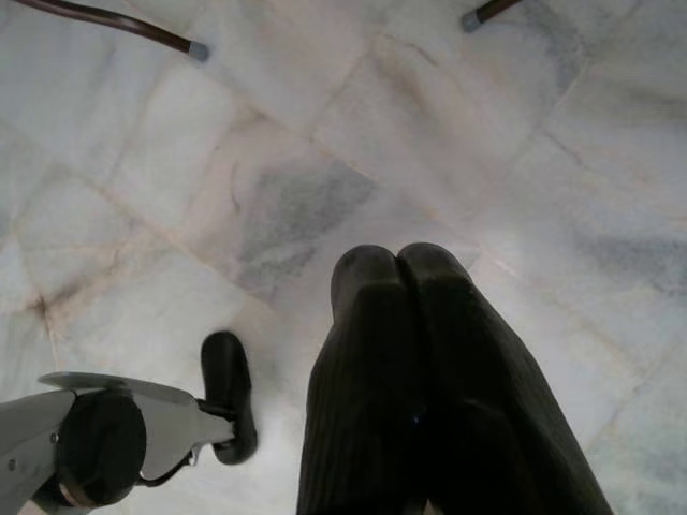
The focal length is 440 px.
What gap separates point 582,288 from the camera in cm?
60.5

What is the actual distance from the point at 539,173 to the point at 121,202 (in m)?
0.639

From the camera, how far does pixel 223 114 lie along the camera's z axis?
0.679m

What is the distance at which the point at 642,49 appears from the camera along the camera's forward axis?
2.019ft

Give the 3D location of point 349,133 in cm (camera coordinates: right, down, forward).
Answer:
(0.7, -18.2, 65.4)

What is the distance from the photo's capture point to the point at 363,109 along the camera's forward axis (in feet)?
2.144

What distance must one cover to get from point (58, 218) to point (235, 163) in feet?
1.016

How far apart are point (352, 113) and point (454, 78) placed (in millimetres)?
158

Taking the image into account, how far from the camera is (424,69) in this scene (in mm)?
647

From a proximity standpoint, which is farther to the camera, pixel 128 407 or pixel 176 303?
pixel 176 303

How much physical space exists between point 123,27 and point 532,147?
23.85 inches

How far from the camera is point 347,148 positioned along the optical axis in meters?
0.653

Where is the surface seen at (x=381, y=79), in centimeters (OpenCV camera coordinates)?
(5.5, -26.4, 65.3)

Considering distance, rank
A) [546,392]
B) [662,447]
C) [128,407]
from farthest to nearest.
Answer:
[662,447] → [128,407] → [546,392]

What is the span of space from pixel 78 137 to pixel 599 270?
0.826m

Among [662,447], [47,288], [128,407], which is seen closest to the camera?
[128,407]

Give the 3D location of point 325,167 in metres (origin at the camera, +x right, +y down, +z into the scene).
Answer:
(-0.028, -0.131, 0.655)

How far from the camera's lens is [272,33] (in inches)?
26.68

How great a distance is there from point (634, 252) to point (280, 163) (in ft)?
1.710

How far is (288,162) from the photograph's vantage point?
0.663 meters

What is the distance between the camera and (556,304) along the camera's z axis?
1.991ft

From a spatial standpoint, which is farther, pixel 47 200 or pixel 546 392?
pixel 47 200

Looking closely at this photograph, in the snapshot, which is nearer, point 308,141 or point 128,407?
point 128,407
